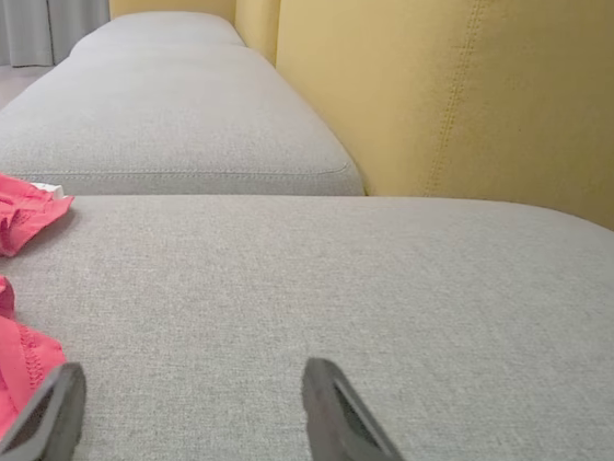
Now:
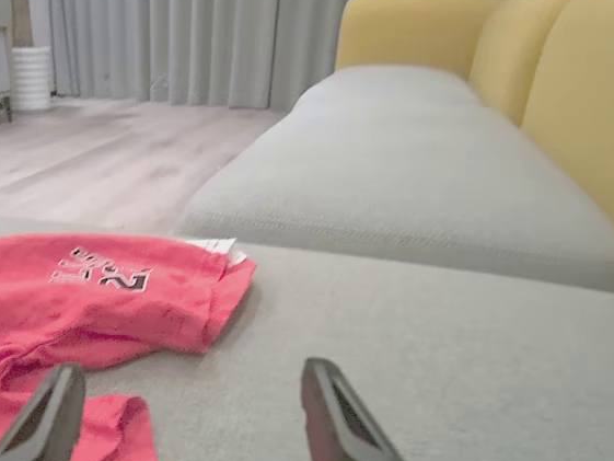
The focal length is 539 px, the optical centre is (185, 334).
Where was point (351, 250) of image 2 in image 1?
[112, 192]
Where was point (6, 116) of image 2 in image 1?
out of view
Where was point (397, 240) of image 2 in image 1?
[151, 177]
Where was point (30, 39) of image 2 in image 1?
out of view
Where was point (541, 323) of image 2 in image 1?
[240, 227]
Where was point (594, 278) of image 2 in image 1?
[321, 188]
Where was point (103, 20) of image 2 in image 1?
out of view
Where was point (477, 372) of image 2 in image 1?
[175, 277]
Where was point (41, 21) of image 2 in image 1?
out of view
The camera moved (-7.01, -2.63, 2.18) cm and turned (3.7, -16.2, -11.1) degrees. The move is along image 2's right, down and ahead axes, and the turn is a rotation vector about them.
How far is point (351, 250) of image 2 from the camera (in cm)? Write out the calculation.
In image 1: (112, 192)
Lens distortion: small
Corrected for the turn = (112, 192) rotated by (-3.7, 16.2, 11.1) degrees = (290, 231)
Shift in x = 290 − 351 = -61 px
Pixels from centre = 290 − 185 = 105 px
Depth = (focal length × move right − pixels from centre × move ahead) / shift = (539 × (-7.01) − 105 × 2.18) / (-61) = (-3778.39 − 228.9) / (-61) = -4007.29 / (-61) = 65.7 cm
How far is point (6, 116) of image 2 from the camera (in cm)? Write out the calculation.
In image 1: out of view, so can't triangulate
Depth by eye ≈ 333.3 cm
